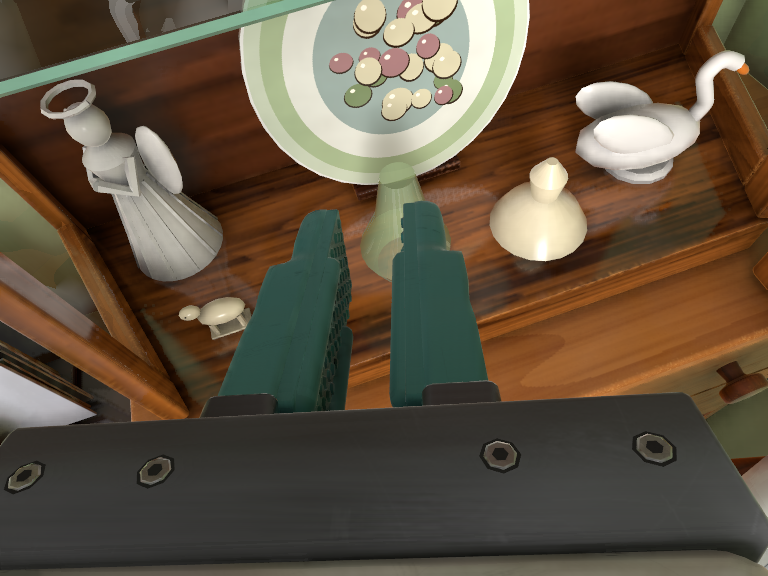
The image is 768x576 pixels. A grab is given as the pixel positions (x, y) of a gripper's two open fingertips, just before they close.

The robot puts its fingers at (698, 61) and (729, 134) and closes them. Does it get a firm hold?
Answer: No

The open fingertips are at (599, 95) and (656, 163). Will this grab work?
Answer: Yes

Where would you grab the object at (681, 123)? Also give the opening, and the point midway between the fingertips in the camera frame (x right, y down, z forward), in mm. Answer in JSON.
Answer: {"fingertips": [[674, 94], [745, 86]], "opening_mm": 52, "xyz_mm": [252, -153, 388]}

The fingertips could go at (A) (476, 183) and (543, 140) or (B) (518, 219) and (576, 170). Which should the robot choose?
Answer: B

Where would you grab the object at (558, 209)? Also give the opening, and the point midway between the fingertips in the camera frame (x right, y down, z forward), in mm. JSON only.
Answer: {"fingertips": [[504, 174], [591, 193]], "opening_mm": 67, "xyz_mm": [128, -81, 391]}

